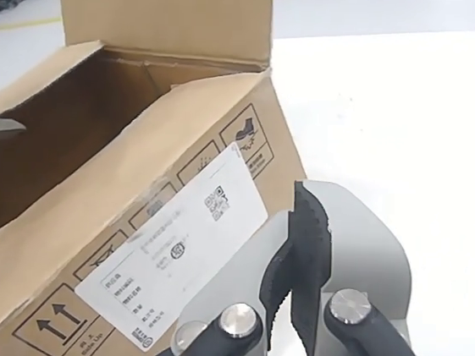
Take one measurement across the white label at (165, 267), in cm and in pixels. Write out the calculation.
Actual size ≈ 12.8 cm
Endpoints: (108, 321), (255, 185)
Size in the image = √((255 − 108)² + (321 − 185)²) = 200 px
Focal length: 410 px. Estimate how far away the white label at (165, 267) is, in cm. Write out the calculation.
Depth = focal length × actual size ÷ size in the image = 410 × 12.8 ÷ 200 = 26.2 cm
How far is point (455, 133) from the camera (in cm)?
40.9
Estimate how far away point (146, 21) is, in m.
0.32
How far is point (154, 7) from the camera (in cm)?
31.3
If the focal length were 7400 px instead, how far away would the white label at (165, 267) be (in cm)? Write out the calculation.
Depth = focal length × actual size ÷ size in the image = 7400 × 12.8 ÷ 200 = 473.6 cm
